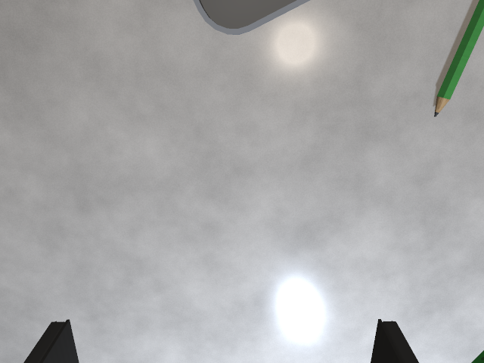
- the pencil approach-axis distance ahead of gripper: 0.195 metres
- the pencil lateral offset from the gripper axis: 0.157 metres to the right
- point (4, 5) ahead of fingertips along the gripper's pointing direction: 0.209 metres
